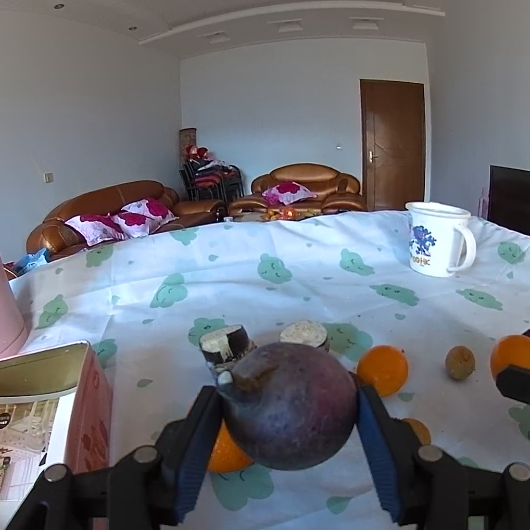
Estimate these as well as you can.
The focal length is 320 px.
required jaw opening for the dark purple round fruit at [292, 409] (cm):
5
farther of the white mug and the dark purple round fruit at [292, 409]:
white mug
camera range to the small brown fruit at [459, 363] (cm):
22
